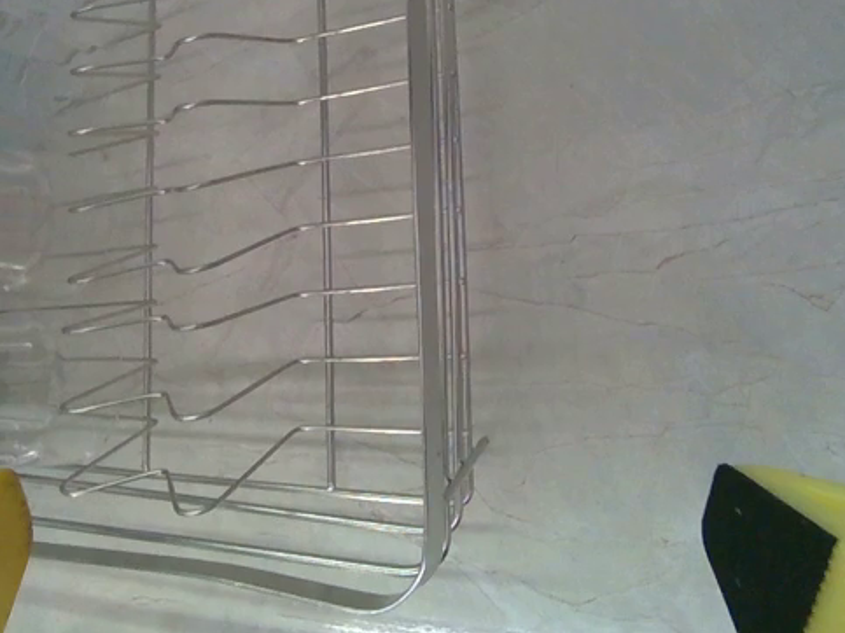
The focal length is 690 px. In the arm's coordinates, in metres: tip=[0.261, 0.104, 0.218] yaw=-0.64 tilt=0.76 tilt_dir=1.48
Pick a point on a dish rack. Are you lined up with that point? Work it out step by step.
Dish rack: at (261, 135)
Where the gripper would land if it went straight down: (596, 404)
Gap right in the picture ≈ -0.161 m
Gap up in the picture ≈ 0.137 m
Picture right, in the arm's axes = (cos(yaw), sin(yaw)) = (cos(-0.64), sin(-0.64)) = (0.802, -0.597)
Picture up, in the arm's axes = (-sin(yaw), cos(yaw)) = (0.597, 0.802)
Move = gap right · picture right + gap up · picture up = -0.161 · (0.802, -0.597) + 0.137 · (0.597, 0.802) = (-0.047, 0.206) m
Goal = tip + move = (0.261, 0.104) + (-0.047, 0.206) = (0.214, 0.310) m
Length of the move = √((-0.047)² + 0.206²) = 0.211 m
Lined up (within 0.02 m)? 0.211 ≥ 0.02, so no
